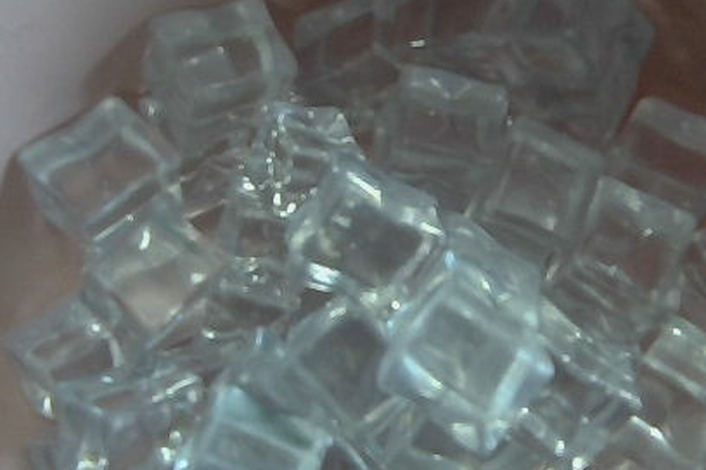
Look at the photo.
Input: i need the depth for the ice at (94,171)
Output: ~16.2 cm.
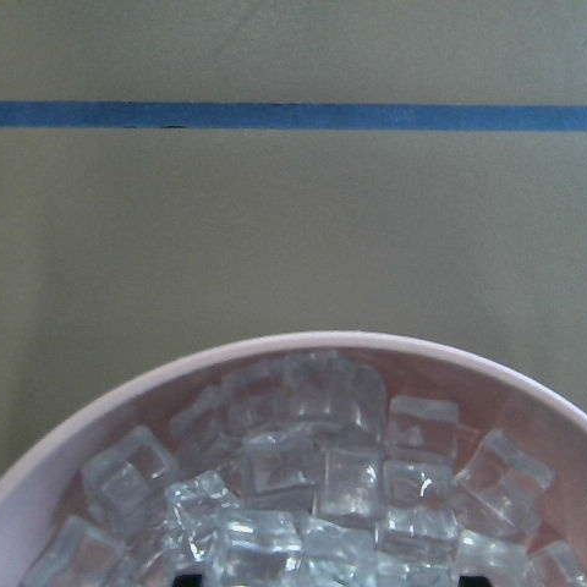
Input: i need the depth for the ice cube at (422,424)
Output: ~18.3 cm.
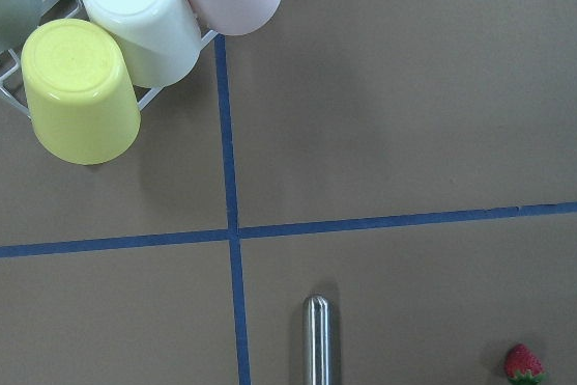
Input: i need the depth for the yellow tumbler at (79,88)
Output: ~28.3 cm.
